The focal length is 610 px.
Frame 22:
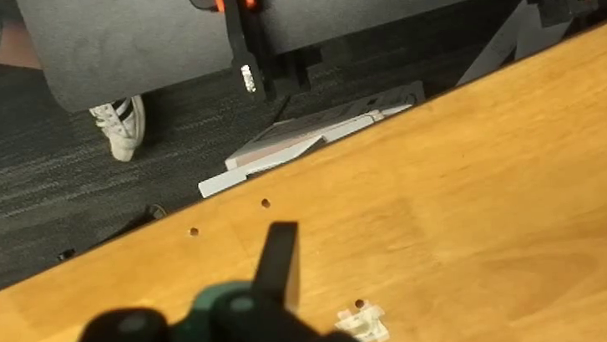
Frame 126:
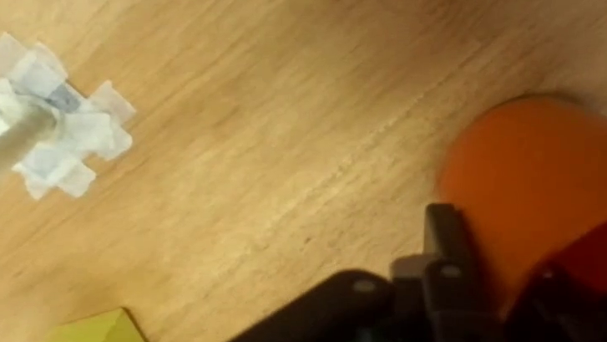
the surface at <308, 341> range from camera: 10.3 cm
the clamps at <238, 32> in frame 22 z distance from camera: 51.5 cm
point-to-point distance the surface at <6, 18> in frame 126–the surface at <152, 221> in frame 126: 7.6 cm
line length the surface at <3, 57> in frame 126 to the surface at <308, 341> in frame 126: 13.7 cm
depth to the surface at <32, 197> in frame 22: 149.2 cm
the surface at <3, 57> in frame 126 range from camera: 18.7 cm
